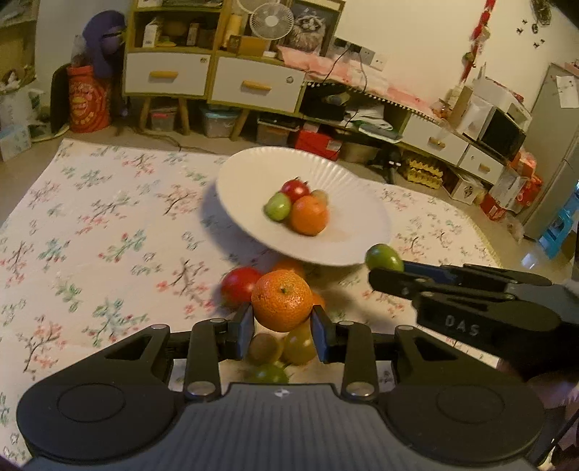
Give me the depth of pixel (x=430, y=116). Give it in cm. 107.1
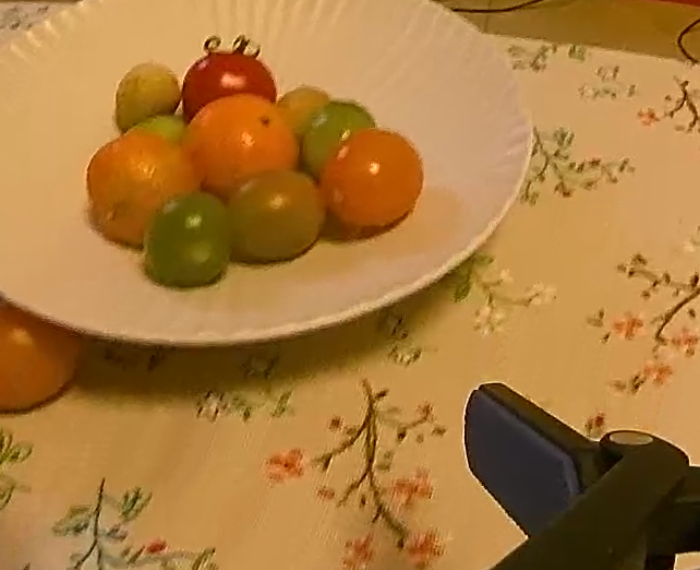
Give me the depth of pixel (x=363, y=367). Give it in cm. 24.2
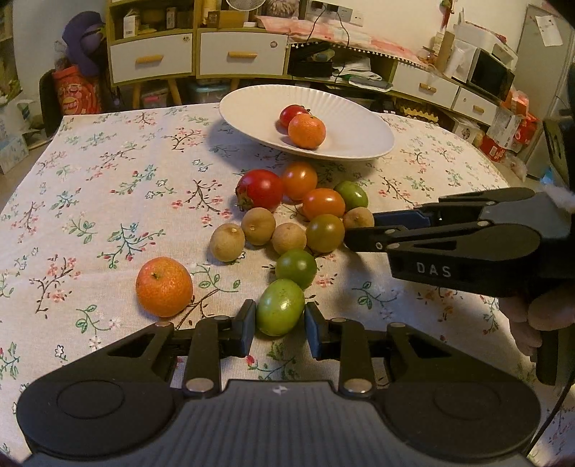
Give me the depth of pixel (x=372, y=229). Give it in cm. 17.1
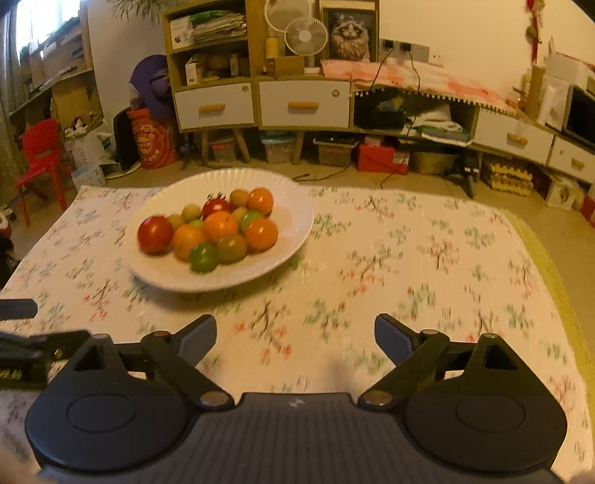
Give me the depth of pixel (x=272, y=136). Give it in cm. 112.5
